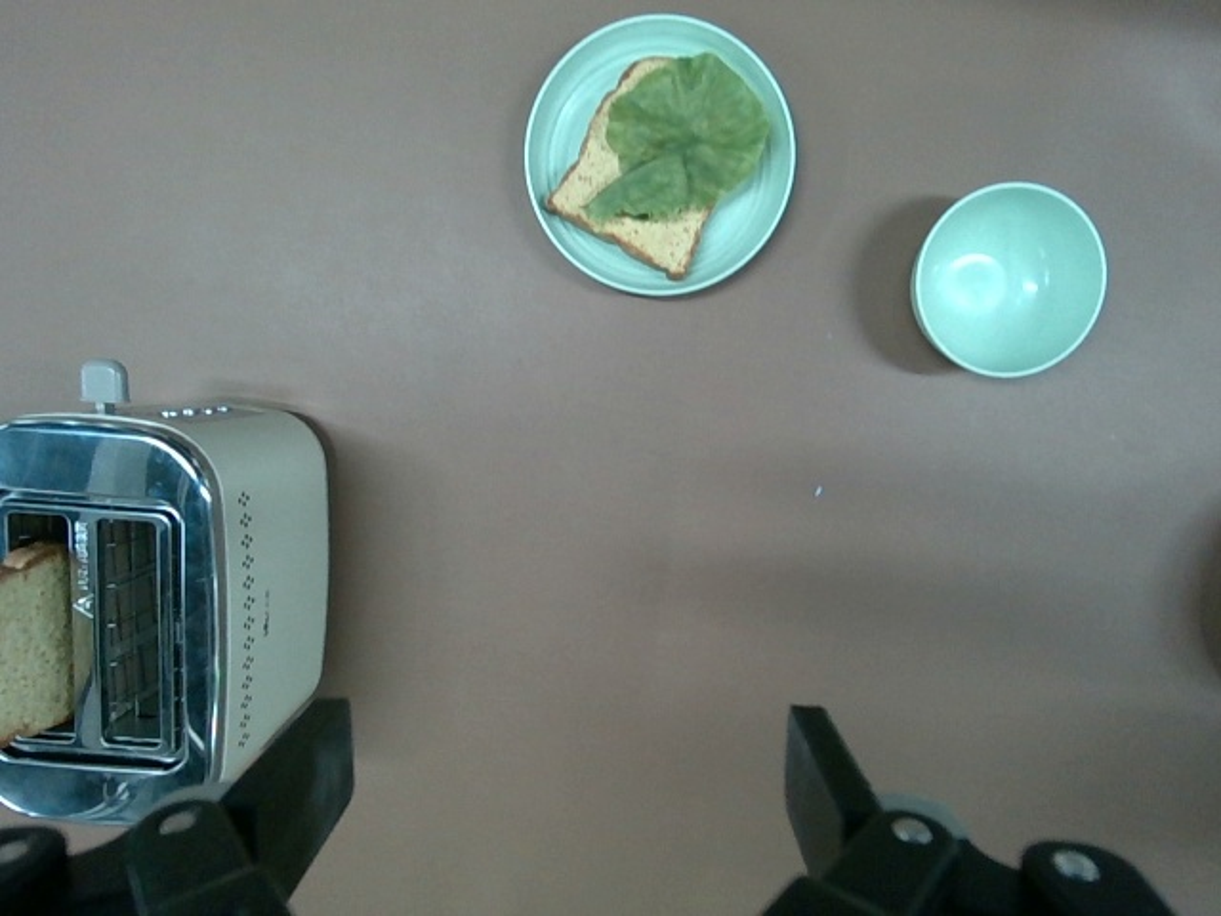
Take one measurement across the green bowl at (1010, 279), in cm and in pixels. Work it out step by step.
True span ≈ 13.8 cm
Opposite edges: (1009, 182), (1009, 378)
Span in pixels = 378 − 182 = 196 px
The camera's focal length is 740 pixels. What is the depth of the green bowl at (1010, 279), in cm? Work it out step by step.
Depth = focal length × true span / span in pixels = 740 × 13.8 / 196 = 52.1 cm
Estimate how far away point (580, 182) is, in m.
0.543
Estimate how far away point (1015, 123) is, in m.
0.555
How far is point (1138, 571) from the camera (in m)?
0.594
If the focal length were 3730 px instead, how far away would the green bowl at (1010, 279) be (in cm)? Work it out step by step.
Depth = focal length × true span / span in pixels = 3730 × 13.8 / 196 = 262.6 cm
